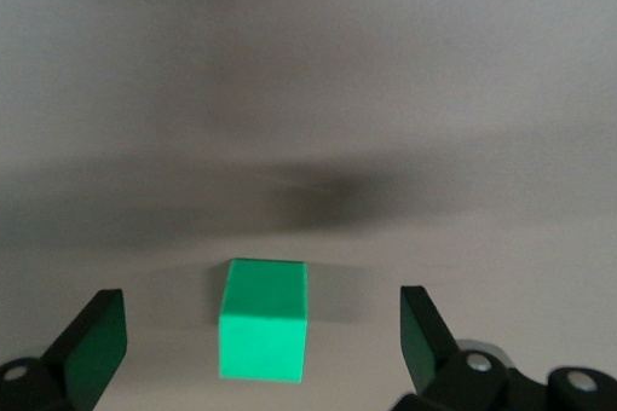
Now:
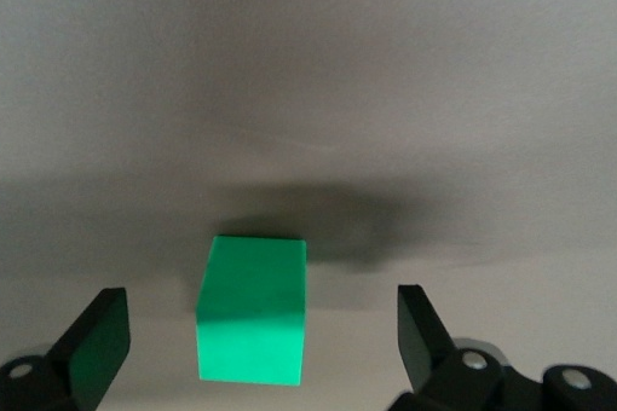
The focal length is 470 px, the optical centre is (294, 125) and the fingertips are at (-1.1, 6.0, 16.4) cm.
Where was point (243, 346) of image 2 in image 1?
[255, 347]
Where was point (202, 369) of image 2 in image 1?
[221, 369]
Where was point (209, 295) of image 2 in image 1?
[227, 307]
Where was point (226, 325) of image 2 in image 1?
[240, 332]
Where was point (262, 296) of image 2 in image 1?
[271, 307]
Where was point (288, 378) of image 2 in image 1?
[292, 376]
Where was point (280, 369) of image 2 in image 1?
[285, 368]
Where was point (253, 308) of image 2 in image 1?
[264, 317]
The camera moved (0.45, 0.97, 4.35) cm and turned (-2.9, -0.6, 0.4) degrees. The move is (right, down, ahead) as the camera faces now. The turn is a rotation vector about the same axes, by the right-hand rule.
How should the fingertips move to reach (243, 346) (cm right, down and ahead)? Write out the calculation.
Match in image 1: (255, 347)
Lens distortion: small
With the camera's turn undone = (255, 347) rotated by (2.9, 0.6, -0.4) degrees = (262, 319)
Shift in y = 319 − 346 = -27 px
Pixels from centre = 319 − 125 = 194 px
Depth = (focal length × move down − pixels from centre × move ahead) / shift = (470 × 0.97 − 194 × 4.35) / (-27) = (455.9 − 843.9) / (-27) = -388 / (-27) = 14.4 cm
Right of the camera = (x − centre x) × depth / focal length = (243 − 294) × 14.4 / 470 = -1.6 cm
Down from the camera = (y − centre y) × depth / focal length = (346 − 125) × 14.4 / 470 = 6.8 cm
From the fingertips = (right, down, depth) − fingertips = (-1.6, 6.8, 14.4) − (-1.1, 6.0, 16.4) = (-0.5, 0.8, -2.0) cm
Would closing now pinch that exact spot? yes
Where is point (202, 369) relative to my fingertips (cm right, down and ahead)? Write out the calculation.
Match in image 1: (221, 369)
Lens distortion: small
With the camera's turn undone = (221, 369) rotated by (2.9, 0.6, -0.4) degrees = (229, 340)
Shift in y = 340 − 369 = -29 px
Pixels from centre = 340 − 125 = 215 px
Depth = (focal length × move down − pixels from centre × move ahead) / shift = (470 × 0.97 − 215 × 4.35) / (-29) = (455.9 − 935.25) / (-29) = -479.35 / (-29) = 16.5 cm
Right of the camera ≈ -3.3 cm
Down from the camera ≈ 8.7 cm
From the fingertips = (right, down, depth) − fingertips = (-3.3, 8.7, 16.5) − (-1.1, 6.0, 16.4) = (-2.2, 2.7, 0.1) cm
Would closing now pinch that exact spot? no
